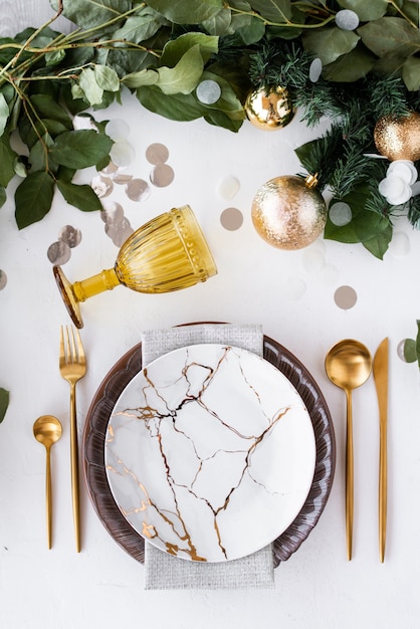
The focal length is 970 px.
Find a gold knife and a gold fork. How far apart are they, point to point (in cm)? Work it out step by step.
Gold knife: pixel (382, 438), depth ≈ 95.9 cm
Gold fork: pixel (73, 376), depth ≈ 95.7 cm
Difference in the image plane ≈ 31.2 cm
Depth difference = 95.9 - 95.7 = 0.2 cm
Total distance = sqrt(difference in the image plane^2 + depth difference^2) = sqrt(31.2^2 + 0.2^2) = 31.2 cm
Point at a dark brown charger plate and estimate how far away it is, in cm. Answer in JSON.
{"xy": [99, 444], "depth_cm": 93.1}
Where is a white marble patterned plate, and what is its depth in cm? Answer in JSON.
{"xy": [209, 452], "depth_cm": 93.1}
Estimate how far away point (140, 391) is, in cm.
92.3
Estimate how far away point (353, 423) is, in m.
0.966
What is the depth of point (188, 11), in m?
0.869
